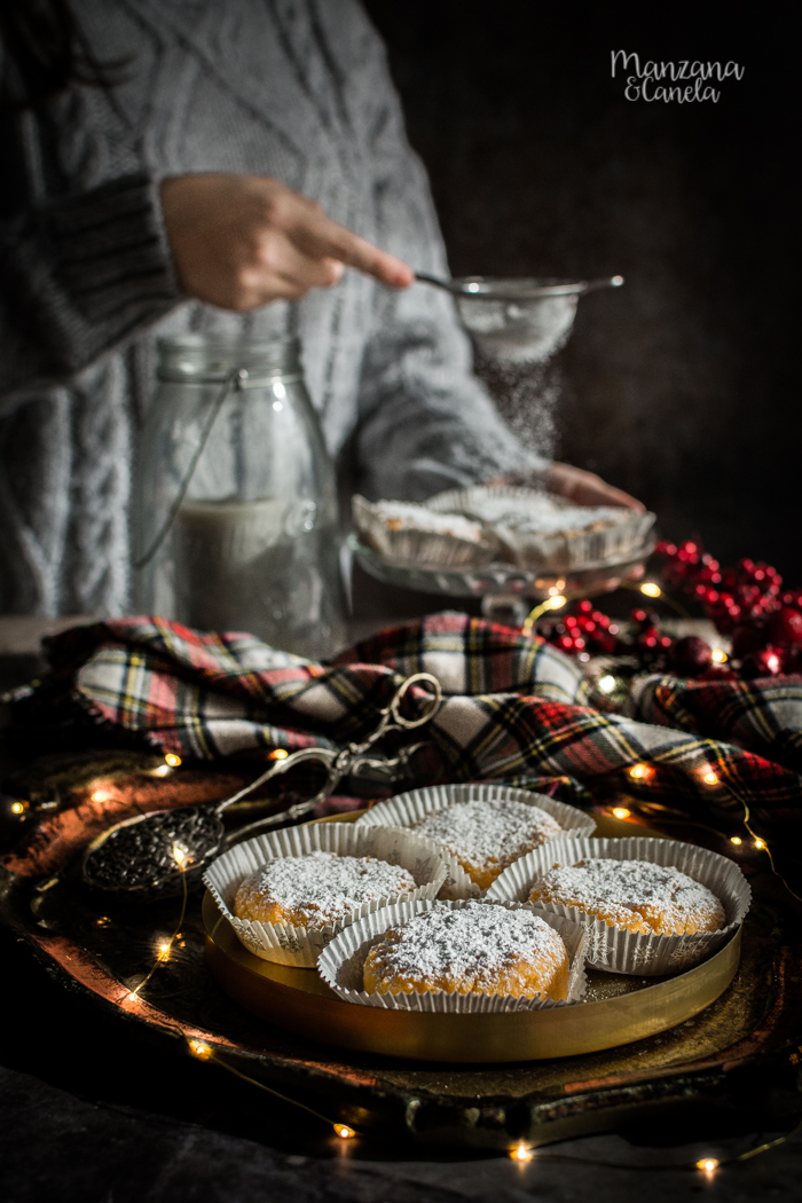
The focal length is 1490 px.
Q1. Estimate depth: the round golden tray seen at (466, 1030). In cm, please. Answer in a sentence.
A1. Measured from the camera, the round golden tray seen at (466, 1030) is 49.6 cm away.

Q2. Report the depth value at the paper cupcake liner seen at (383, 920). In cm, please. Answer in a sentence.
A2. The distance from the camera to the paper cupcake liner seen at (383, 920) comes out to 54.9 cm.

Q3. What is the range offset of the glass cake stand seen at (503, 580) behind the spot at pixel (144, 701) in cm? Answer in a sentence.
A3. The range offset of the glass cake stand seen at (503, 580) beyond the spot at pixel (144, 701) is 12.2 cm.

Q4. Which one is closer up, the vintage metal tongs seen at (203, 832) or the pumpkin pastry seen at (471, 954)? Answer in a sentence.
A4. Between the pumpkin pastry seen at (471, 954) and the vintage metal tongs seen at (203, 832), the nearer to the camera turns out to be the pumpkin pastry.

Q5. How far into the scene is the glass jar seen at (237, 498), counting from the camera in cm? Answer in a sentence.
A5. The depth of the glass jar seen at (237, 498) is 86.5 cm.

